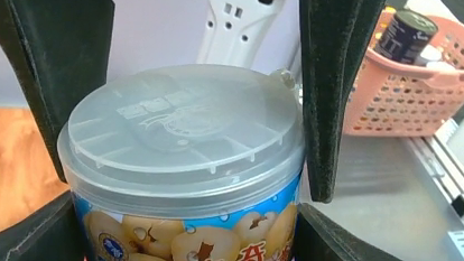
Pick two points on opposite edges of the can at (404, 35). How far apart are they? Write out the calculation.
Actual size ≈ 6.9 cm
Opposite edges: (388, 26), (424, 48)
Size in pixels = √((424 - 388)² + (48 - 26)²) = 42 px
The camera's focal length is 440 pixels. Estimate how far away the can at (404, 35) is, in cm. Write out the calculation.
Depth = focal length · actual size / size in pixels = 440 · 6.9 / 42 = 72.3 cm
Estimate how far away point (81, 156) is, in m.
0.104
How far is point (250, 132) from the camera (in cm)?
10.3
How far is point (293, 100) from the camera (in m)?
0.115
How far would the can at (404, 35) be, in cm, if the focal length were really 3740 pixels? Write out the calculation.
Depth = focal length · actual size / size in pixels = 3740 · 6.9 / 42 = 614.4 cm
